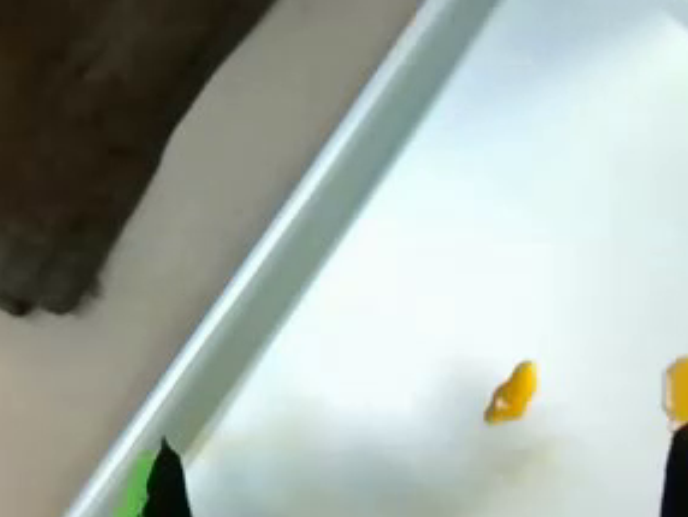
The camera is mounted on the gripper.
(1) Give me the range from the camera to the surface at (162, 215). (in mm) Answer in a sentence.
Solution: The distance between the lens and the surface at (162, 215) is 245 millimeters.
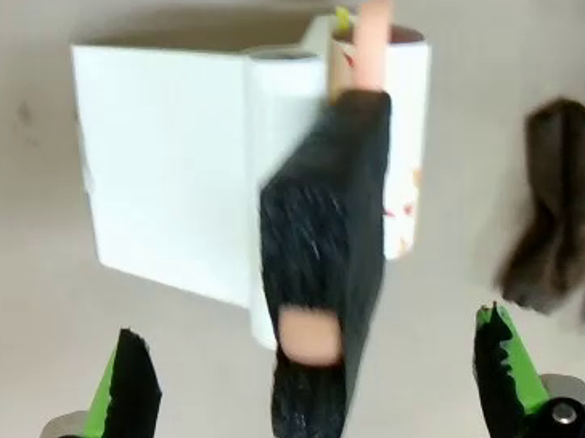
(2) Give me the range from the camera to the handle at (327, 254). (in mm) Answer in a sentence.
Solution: The distance between the lens and the handle at (327, 254) is 128 millimeters.
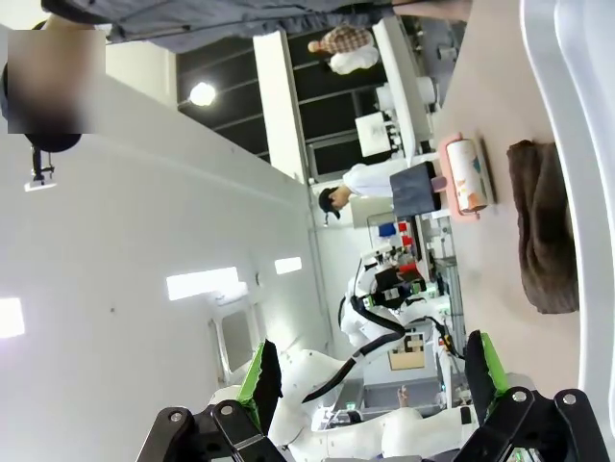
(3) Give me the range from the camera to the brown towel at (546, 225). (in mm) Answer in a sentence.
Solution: The distance between the lens and the brown towel at (546, 225) is 264 millimeters.
